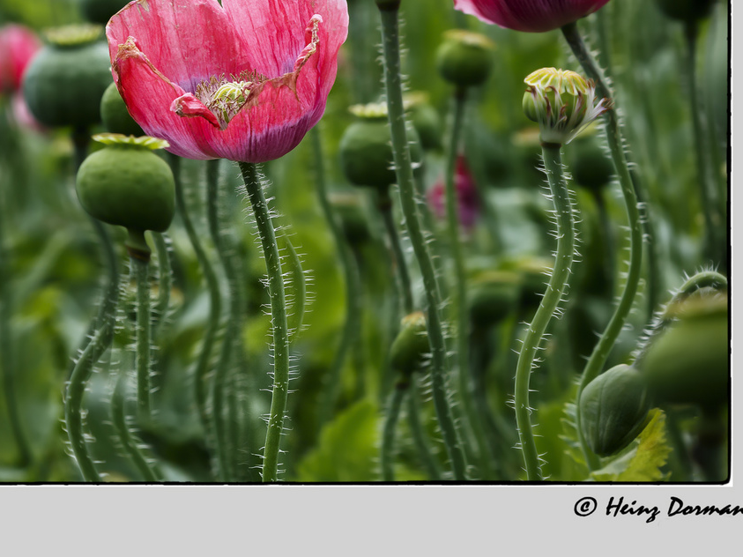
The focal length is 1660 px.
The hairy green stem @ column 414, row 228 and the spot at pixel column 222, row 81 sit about 101 mm from each other.
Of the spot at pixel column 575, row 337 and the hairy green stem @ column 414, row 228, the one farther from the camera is the spot at pixel column 575, row 337.
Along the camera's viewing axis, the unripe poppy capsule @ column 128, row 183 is 526 mm out.
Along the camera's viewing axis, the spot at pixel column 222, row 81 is 523 mm out.
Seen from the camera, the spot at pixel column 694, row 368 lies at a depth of 555 mm.
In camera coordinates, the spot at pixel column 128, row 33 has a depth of 517 mm.
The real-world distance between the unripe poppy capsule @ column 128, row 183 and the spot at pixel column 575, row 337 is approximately 256 mm.
